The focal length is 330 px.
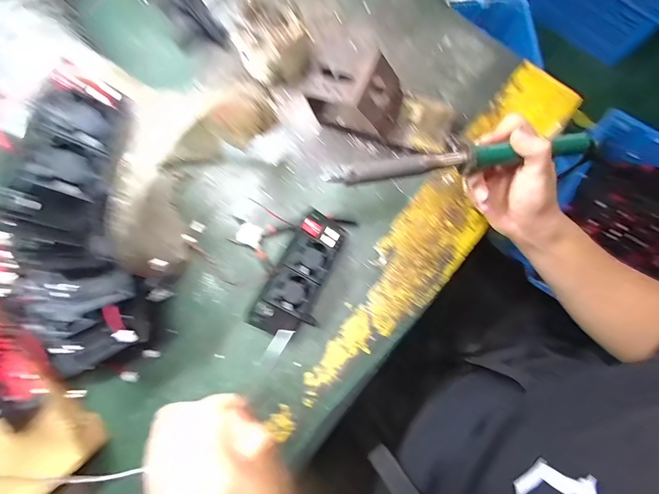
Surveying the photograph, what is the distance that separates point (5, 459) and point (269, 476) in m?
0.33

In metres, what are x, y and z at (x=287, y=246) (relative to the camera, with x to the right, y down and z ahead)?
(-0.050, -0.001, 0.395)

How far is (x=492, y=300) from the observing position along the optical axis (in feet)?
1.71

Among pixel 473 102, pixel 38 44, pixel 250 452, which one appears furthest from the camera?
pixel 473 102

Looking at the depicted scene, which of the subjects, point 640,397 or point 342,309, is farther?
point 342,309

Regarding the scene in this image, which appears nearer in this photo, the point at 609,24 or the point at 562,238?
the point at 562,238

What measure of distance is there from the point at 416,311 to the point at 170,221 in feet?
0.99

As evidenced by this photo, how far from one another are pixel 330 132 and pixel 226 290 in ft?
0.78

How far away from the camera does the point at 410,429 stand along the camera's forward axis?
0.43 metres

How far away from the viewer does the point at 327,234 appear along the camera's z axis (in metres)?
0.37

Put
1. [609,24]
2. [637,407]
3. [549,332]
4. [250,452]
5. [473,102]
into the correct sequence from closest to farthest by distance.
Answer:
[250,452] < [637,407] < [473,102] < [549,332] < [609,24]

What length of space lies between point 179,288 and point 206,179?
138 mm

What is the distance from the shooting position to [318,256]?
0.36 metres

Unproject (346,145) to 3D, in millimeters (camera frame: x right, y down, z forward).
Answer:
(22, -131, 425)

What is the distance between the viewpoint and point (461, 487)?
343 mm

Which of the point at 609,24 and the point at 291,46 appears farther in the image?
the point at 609,24

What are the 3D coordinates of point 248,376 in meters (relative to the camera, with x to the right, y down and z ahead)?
(-0.088, 0.142, 0.359)

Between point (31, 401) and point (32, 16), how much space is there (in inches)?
15.15

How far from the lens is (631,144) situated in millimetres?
933

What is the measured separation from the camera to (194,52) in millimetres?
438

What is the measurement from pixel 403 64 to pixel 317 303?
352 mm

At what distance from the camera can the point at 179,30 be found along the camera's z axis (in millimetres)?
428

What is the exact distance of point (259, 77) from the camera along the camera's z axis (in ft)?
1.38
